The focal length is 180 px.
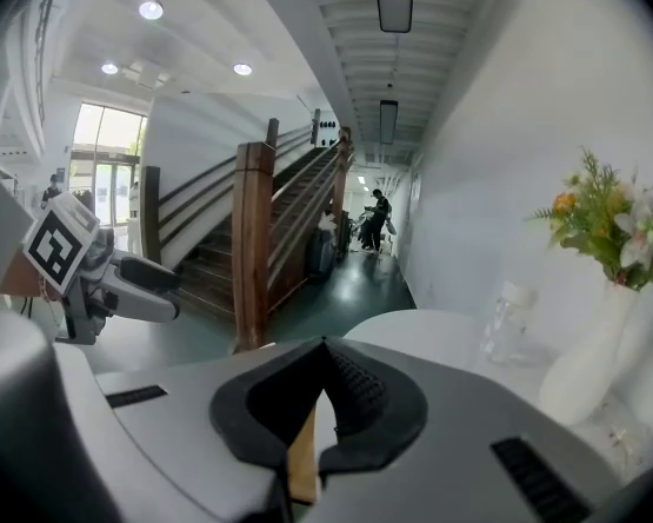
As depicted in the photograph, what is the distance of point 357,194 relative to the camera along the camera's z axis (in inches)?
156.20

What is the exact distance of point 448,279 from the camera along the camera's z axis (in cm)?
115.1

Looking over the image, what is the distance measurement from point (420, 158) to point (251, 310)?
3239mm

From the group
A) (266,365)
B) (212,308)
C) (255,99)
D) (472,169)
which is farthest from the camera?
(255,99)

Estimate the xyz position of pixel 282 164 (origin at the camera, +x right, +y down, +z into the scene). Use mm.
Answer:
(-919, -2031, 3380)

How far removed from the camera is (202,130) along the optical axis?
1.61 m

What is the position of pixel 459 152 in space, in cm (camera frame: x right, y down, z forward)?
(107.3, -86.4, 108.6)

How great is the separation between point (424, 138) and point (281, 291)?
3107 mm

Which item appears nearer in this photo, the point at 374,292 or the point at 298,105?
the point at 374,292

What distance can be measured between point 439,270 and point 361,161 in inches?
127.73

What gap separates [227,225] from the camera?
2.22 metres

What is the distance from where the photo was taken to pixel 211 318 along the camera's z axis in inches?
56.22

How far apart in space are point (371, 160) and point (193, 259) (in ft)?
12.54

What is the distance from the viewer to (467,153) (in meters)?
0.95

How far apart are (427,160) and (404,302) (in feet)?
6.45

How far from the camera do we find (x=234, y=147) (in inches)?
85.65

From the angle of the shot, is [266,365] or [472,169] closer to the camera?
[266,365]

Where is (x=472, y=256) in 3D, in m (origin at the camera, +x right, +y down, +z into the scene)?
(0.854, -0.022, 0.872)

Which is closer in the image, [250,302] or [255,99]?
[250,302]

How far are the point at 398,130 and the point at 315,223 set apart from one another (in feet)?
7.62

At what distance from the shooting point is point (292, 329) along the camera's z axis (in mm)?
1474

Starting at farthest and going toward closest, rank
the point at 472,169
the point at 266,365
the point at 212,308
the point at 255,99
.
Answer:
the point at 255,99 → the point at 212,308 → the point at 472,169 → the point at 266,365

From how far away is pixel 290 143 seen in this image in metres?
3.39
